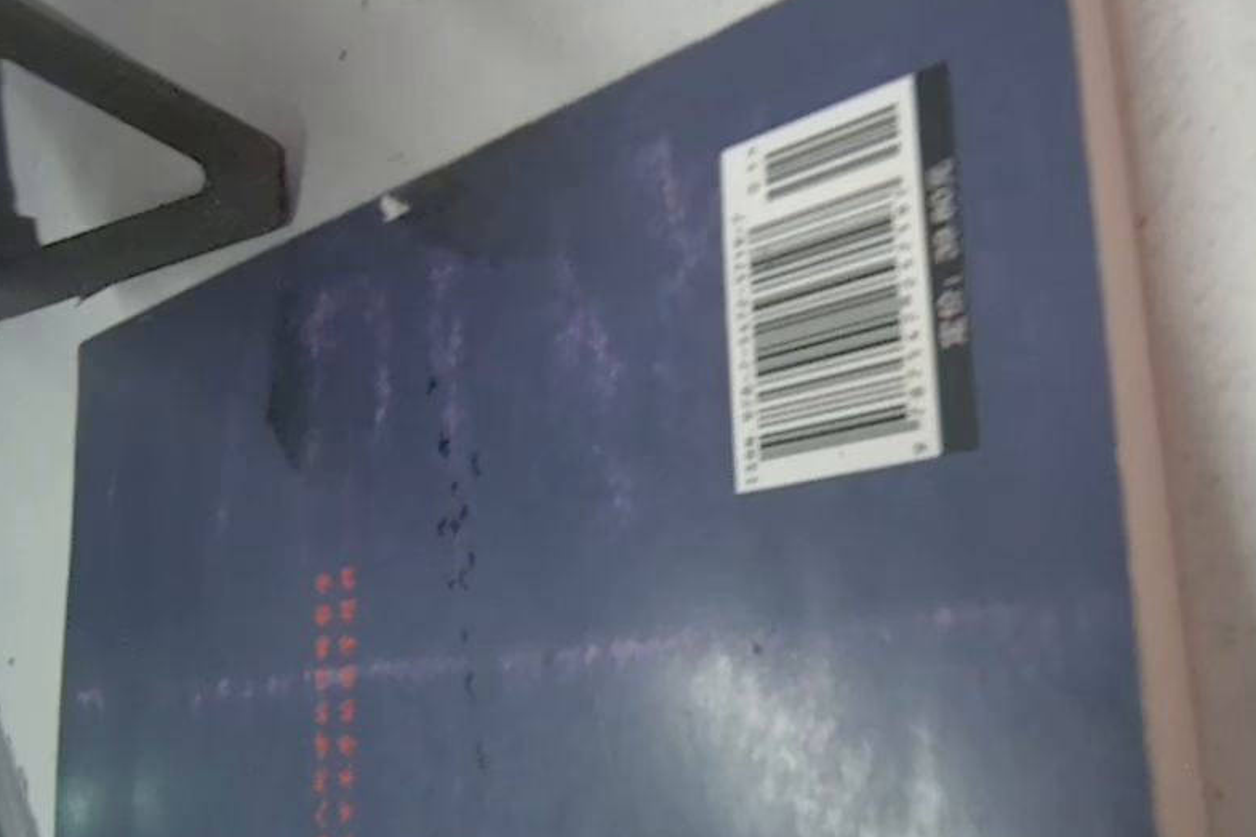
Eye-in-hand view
Q: Longest visible extent of the barcode label at [828, 207]?
A: Roughly 3.8 centimetres.
Q: What's the camera's distance to the barcode label at [828, 207]?
A: Roughly 11.7 centimetres.
